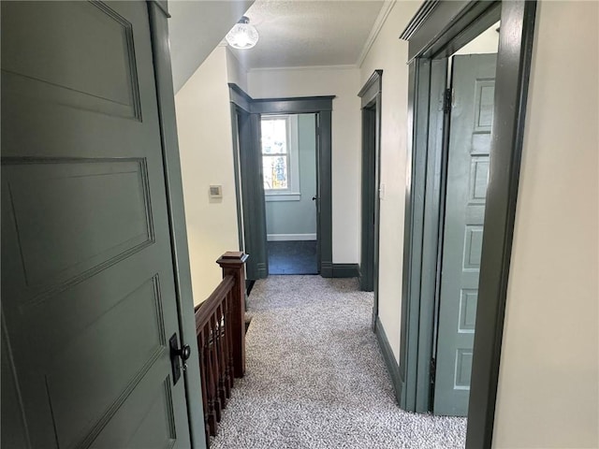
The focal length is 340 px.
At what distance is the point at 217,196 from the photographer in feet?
10.6

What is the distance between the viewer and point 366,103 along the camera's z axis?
3340 millimetres

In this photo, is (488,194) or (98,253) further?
(488,194)

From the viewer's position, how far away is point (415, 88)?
1.68 metres

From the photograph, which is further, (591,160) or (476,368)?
(476,368)

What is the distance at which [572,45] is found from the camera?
69 centimetres

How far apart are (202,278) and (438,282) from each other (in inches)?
92.4

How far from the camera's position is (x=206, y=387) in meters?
1.80

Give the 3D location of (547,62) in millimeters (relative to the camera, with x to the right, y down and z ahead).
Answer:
(558, -364, 763)

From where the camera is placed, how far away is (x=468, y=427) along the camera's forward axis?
1169 mm

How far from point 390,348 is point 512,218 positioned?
1.74m

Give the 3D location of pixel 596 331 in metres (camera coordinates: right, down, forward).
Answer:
(0.57, 0.20, 0.65)

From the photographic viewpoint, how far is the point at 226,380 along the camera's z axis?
7.11 feet

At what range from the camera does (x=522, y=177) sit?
2.80ft

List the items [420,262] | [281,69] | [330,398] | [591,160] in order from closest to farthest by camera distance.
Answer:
[591,160] → [420,262] → [330,398] → [281,69]

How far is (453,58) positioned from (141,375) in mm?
1797

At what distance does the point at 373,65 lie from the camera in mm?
2895

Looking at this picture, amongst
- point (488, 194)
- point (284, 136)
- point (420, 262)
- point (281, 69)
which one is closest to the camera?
point (488, 194)

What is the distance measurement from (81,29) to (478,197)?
172 centimetres

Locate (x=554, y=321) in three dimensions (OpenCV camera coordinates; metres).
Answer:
(0.58, 0.22, 0.77)

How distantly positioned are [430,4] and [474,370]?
1.43 meters

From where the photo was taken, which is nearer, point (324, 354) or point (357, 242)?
point (324, 354)

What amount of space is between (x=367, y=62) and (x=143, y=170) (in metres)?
2.95
